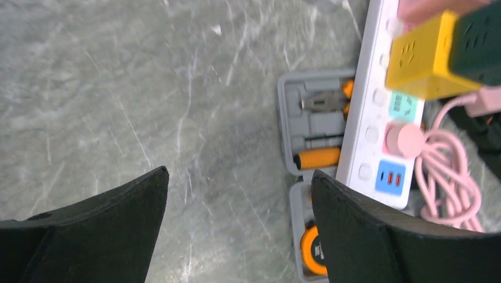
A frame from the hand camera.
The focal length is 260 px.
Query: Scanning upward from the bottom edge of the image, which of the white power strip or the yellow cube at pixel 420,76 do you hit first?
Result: the white power strip
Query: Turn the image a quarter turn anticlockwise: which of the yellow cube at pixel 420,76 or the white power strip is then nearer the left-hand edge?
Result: the yellow cube
